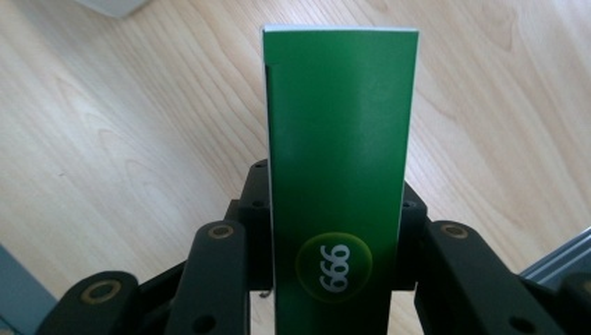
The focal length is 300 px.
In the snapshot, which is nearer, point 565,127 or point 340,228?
point 340,228

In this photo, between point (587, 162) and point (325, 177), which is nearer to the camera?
point (325, 177)

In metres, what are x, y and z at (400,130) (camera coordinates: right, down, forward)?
(0.023, -0.008, 0.065)

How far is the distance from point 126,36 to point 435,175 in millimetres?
257

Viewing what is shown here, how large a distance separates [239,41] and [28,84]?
0.158 metres

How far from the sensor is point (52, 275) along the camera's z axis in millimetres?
248

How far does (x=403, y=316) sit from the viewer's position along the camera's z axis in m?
0.266

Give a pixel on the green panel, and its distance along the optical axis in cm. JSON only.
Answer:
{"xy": [338, 159], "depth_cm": 6.7}

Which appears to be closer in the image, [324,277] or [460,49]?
[324,277]

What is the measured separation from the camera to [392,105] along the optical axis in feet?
0.207

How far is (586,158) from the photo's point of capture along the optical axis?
245 millimetres

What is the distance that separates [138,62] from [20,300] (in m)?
0.221

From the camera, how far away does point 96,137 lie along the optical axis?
9.03 inches

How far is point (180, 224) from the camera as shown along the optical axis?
0.244 metres

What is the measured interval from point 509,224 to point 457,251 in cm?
23.8

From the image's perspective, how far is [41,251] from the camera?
0.244m

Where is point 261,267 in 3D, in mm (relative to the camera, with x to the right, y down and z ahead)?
(-9, 27, 83)

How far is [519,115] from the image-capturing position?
0.237m
